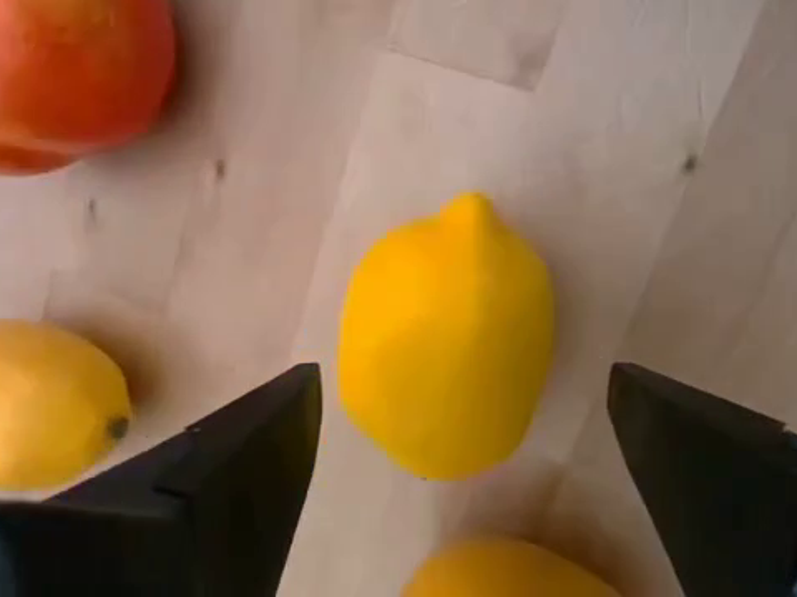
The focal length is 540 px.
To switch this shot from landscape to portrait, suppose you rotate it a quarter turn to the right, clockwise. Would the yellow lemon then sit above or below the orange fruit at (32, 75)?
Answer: Below.
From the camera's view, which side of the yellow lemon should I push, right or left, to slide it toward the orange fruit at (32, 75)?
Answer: Right.
